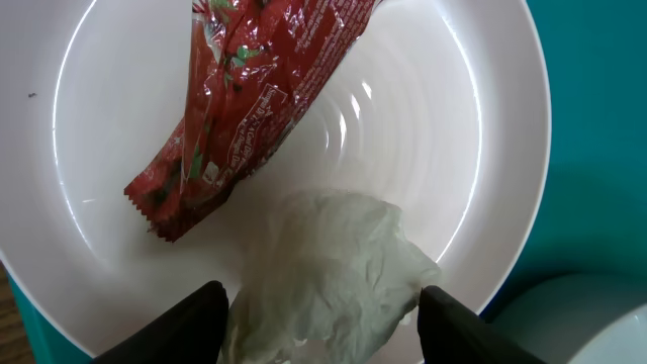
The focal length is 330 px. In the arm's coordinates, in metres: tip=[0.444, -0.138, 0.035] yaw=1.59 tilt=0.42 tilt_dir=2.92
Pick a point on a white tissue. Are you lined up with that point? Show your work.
White tissue: pixel (340, 273)
Going straight down, the gripper lands at: (321, 299)
Offset right in the picture: about 0.003 m
Offset up in the picture: about 0.011 m
Picture right, in the arm's axes = (cos(yaw), sin(yaw)) = (cos(1.59), sin(1.59)) = (-0.019, 1.000)
Picture up, in the arm's axes = (-sin(yaw), cos(yaw)) = (-1.000, -0.019)
Move = offset right * picture right + offset up * picture up = 0.003 * (-0.019, 1.000) + 0.011 * (-1.000, -0.019) = (-0.011, 0.003) m
Goal = tip + move = (0.444, -0.138) + (-0.011, 0.003) = (0.433, -0.135) m
Distance to move = sqrt((-0.011)^2 + 0.003^2) = 0.011 m
Lined up (within 0.02 m)? 0.011 < 0.02, so yes
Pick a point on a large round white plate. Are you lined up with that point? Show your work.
Large round white plate: pixel (421, 132)
Going straight down, the gripper lands at: (321, 299)
Offset right in the picture: about 0.041 m
Offset up in the picture: about 0.052 m
Picture right, in the arm's axes = (cos(yaw), sin(yaw)) = (cos(1.59), sin(1.59)) = (-0.019, 1.000)
Picture up, in the arm's axes = (-sin(yaw), cos(yaw)) = (-1.000, -0.019)
Move = offset right * picture right + offset up * picture up = 0.041 * (-0.019, 1.000) + 0.052 * (-1.000, -0.019) = (-0.053, 0.040) m
Goal = tip + move = (0.444, -0.138) + (-0.053, 0.040) = (0.391, -0.098) m
Distance to move = sqrt((-0.053)^2 + 0.040^2) = 0.066 m
Lined up (within 0.02 m)? 0.066 >= 0.02, so no
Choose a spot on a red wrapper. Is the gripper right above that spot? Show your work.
Red wrapper: pixel (270, 44)
Going straight down, the gripper lands at: (321, 299)
Offset right in the picture: about -0.015 m
Offset up in the picture: about 0.073 m
Picture right, in the arm's axes = (cos(yaw), sin(yaw)) = (cos(1.59), sin(1.59)) = (-0.019, 1.000)
Picture up, in the arm's axes = (-sin(yaw), cos(yaw)) = (-1.000, -0.019)
Move = offset right * picture right + offset up * picture up = -0.015 * (-0.019, 1.000) + 0.073 * (-1.000, -0.019) = (-0.073, -0.016) m
Goal = tip + move = (0.444, -0.138) + (-0.073, -0.016) = (0.371, -0.154) m
Distance to move = sqrt((-0.073)^2 + (-0.016)^2) = 0.075 m
Lined up (within 0.02 m)? 0.075 >= 0.02, so no
